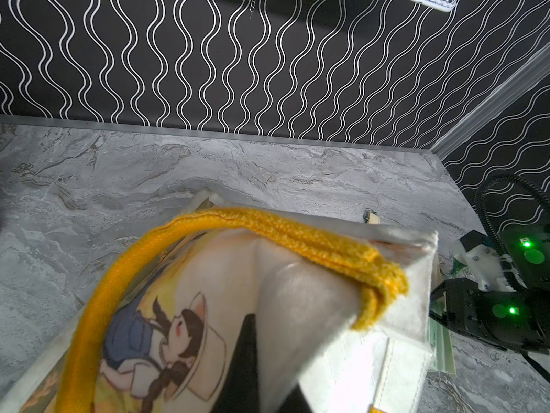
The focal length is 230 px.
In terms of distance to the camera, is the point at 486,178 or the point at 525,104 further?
the point at 486,178

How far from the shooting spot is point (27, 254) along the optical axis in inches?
10.98

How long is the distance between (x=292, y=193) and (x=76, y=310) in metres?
0.359

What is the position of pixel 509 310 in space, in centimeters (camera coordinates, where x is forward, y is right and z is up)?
(24.2, 22.8, -9.5)

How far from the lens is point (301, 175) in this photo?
0.491m

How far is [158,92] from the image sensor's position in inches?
15.92

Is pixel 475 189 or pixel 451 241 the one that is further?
pixel 475 189

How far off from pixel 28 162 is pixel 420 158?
0.855m

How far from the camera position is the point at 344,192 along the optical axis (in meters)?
0.504

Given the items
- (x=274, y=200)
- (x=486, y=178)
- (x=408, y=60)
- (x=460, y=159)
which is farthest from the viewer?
(x=460, y=159)

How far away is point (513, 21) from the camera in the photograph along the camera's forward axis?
44.6 cm

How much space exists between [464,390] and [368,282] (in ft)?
1.484

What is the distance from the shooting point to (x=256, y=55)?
39.2cm

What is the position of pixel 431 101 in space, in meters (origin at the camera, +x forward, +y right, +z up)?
(0.573, 0.382, 0.242)

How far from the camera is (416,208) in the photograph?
54.9cm

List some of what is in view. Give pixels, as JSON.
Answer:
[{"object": "yellow handle", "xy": [260, 229]}]

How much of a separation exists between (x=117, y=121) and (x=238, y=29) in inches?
11.19

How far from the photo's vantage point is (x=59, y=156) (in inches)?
13.70
